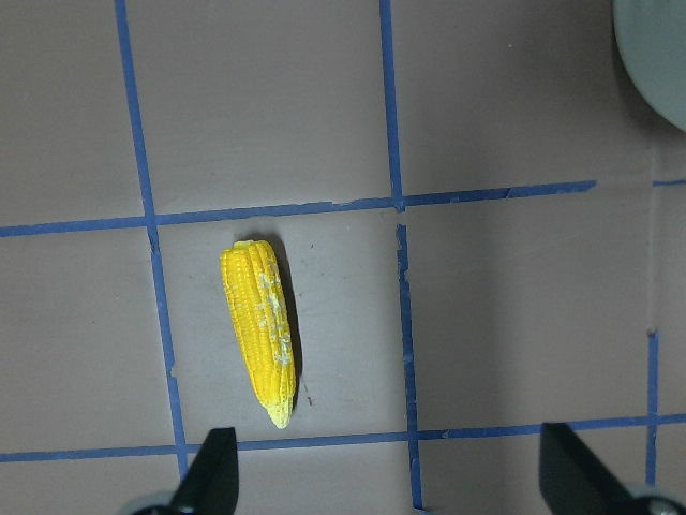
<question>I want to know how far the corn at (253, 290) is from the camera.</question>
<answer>17.2 inches</answer>
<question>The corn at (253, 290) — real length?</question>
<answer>7.3 inches</answer>
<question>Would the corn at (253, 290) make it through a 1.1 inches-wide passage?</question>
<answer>No</answer>
